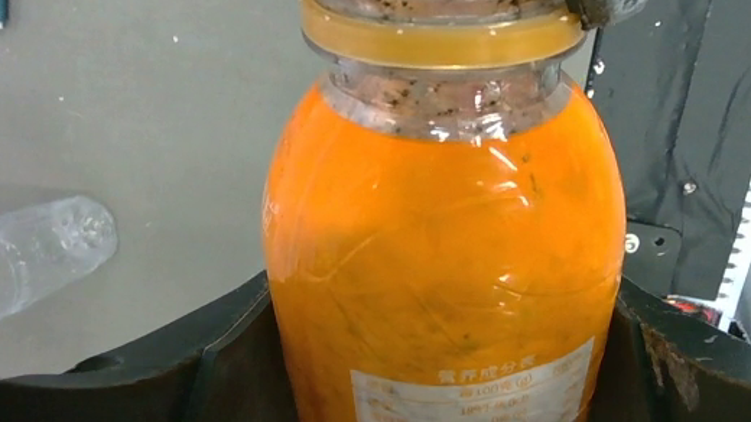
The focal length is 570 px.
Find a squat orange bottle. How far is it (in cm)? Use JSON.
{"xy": [445, 221], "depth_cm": 7.0}
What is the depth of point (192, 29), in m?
0.392
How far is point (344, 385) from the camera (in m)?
0.084
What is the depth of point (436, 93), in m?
0.069
